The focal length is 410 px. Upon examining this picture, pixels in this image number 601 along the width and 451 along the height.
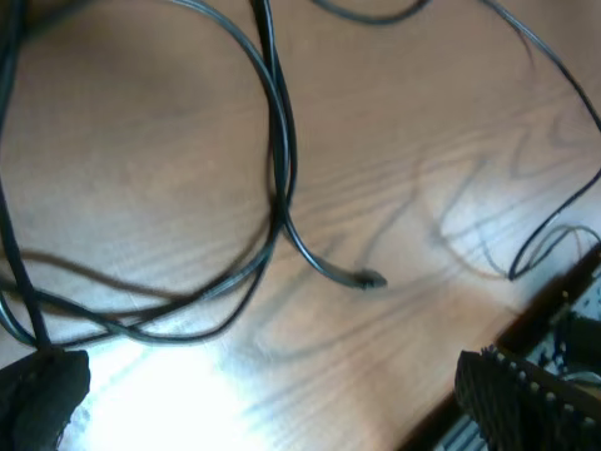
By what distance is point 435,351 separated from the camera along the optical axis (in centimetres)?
37.0

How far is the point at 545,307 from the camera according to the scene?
1.599 feet

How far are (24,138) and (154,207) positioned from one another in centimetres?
6.4

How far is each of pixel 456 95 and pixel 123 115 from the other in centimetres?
27.9

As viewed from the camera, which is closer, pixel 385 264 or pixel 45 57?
pixel 45 57

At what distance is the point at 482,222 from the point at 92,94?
35.0 centimetres

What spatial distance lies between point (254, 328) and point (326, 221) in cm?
8.5

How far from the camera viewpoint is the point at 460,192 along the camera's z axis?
14.62 inches

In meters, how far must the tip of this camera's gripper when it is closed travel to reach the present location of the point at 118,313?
0.134

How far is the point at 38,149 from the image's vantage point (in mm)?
171

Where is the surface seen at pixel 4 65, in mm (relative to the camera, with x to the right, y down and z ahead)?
(-122, -66, 158)

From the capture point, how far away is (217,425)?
239 millimetres

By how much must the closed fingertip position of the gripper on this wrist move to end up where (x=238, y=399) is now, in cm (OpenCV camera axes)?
(-3.1, 7.3, 15.2)

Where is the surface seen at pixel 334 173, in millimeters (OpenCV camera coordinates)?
(23, -35, 278)

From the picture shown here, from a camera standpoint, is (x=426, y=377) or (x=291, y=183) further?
(x=426, y=377)

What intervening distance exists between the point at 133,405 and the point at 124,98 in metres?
0.157

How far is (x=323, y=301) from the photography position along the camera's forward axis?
282 mm

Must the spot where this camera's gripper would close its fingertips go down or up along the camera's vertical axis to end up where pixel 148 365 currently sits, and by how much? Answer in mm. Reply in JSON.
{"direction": "down", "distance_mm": 40}

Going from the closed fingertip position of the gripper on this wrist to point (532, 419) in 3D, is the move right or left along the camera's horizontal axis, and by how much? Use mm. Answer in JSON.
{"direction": "right", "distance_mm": 47}

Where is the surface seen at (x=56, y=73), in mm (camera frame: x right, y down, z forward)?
(-108, -67, 173)

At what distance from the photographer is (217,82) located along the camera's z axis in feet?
0.722

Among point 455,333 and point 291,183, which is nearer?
point 291,183

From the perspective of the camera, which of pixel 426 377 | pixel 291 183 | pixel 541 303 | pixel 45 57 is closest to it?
pixel 45 57

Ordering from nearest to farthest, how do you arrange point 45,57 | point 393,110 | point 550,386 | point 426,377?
point 550,386 < point 45,57 < point 393,110 < point 426,377

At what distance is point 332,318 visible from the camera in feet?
0.946

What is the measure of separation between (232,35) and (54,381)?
20.0 centimetres

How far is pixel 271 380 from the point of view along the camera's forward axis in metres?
0.260
